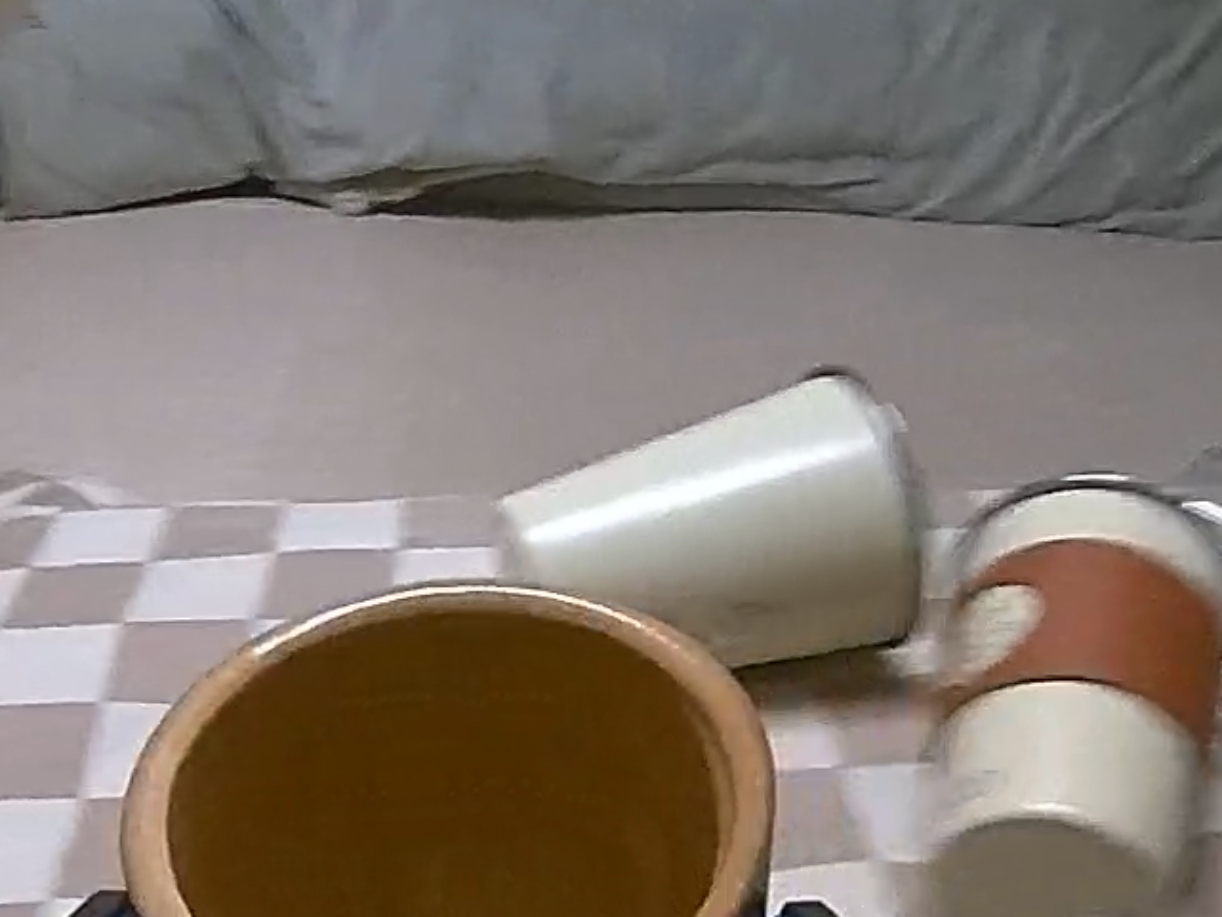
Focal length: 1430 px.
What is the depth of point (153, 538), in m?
0.466
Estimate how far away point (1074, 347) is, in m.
0.808
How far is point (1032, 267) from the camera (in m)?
0.923
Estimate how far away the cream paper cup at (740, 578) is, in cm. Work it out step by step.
Physical size ≈ 6.7 cm
Opposite edges: (682, 432), (773, 660)
Size in pixels = sqrt((773 - 682)^2 + (660 - 432)^2) = 245 px
Distance = focal length * physical size / size in pixels = 1430 * 6.7 / 245 = 39.1 cm
